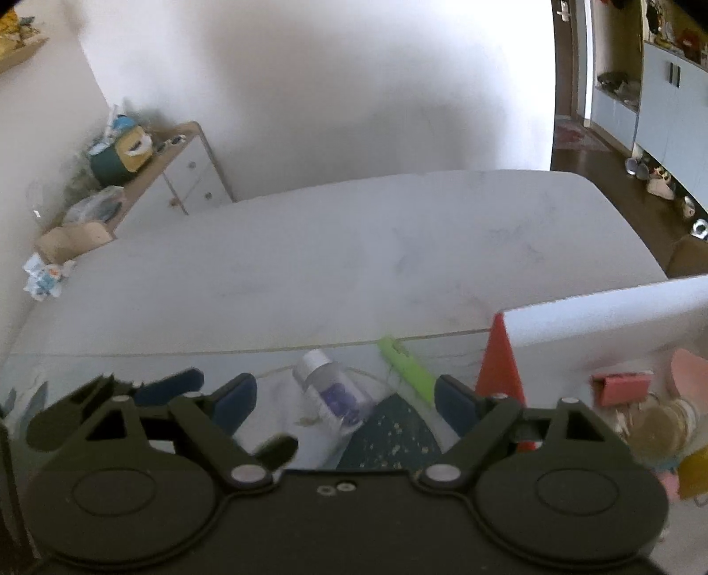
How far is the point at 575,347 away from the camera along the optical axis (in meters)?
0.199

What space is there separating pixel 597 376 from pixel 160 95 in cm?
135.2

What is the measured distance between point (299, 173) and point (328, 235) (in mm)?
839

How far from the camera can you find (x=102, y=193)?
62.6cm

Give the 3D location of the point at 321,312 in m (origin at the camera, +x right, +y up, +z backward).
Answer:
(-0.028, -0.010, -0.340)

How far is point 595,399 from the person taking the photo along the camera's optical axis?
0.207m

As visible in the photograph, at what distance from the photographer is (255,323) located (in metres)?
0.352

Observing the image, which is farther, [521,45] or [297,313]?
[521,45]

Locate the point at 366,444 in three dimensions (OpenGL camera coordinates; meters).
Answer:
(0.014, -0.112, -0.243)

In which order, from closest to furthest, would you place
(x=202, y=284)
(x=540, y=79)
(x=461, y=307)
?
(x=461, y=307) < (x=202, y=284) < (x=540, y=79)

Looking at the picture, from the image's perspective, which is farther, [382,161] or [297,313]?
[382,161]

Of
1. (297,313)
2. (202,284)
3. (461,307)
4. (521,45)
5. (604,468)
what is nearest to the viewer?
(604,468)

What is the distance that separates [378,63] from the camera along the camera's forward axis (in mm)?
816

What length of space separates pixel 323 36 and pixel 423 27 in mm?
305

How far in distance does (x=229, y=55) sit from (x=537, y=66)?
100.0 cm

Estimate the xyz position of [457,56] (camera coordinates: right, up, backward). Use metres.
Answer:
(0.339, 0.763, -0.769)

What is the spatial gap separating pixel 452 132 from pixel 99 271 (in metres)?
1.103

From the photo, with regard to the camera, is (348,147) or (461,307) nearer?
(461,307)

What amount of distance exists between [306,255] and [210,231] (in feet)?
0.679

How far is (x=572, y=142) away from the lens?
1.790 metres

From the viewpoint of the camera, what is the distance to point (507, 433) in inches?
2.87

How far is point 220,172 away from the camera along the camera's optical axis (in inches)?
44.24

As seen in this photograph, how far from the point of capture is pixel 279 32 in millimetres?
736
